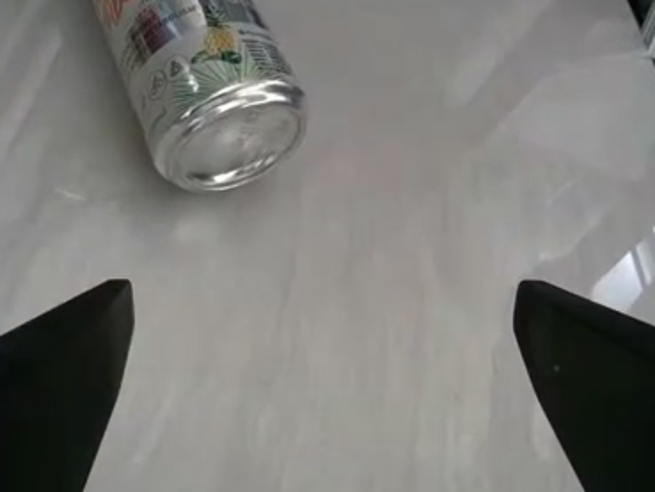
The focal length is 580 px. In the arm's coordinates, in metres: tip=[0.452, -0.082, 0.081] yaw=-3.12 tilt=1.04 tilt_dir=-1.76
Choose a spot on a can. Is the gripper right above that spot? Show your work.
Can: pixel (201, 63)
Going straight down, the gripper lands at: (204, 431)
Offset right in the picture: about -0.024 m
Offset up in the picture: about 0.094 m
Picture right, in the arm's axes = (cos(yaw), sin(yaw)) = (cos(-3.12), sin(-3.12)) = (-1.000, -0.022)
Picture up, in the arm's axes = (-sin(yaw), cos(yaw)) = (0.022, -1.000)
Move = offset right * picture right + offset up * picture up = -0.024 * (-1.000, -0.022) + 0.094 * (0.022, -1.000) = (0.026, -0.093) m
Target = tip + move = (0.452, -0.082) + (0.026, -0.093) = (0.478, -0.175) m
Length of the move = sqrt(0.026^2 + (-0.093)^2) = 0.097 m
Lined up (within 0.02 m)? 0.097 >= 0.02, so no
